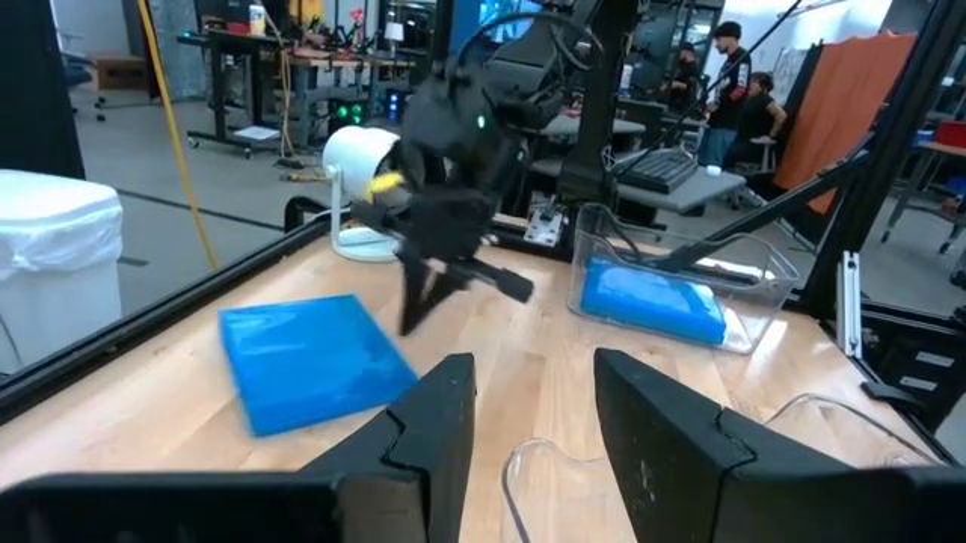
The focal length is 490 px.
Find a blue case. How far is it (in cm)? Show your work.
Pixel: (320, 368)
Endpoints: (234, 376), (383, 336)
Apparent span = √((383 − 234)² + (376 − 336)²) = 154 px
Real span ≈ 13.6 cm
Distance = focal length × real span ÷ apparent span = 490 × 13.6 ÷ 154 = 43.3 cm
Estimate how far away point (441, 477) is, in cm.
6.7
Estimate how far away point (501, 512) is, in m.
0.334
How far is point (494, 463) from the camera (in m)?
0.371
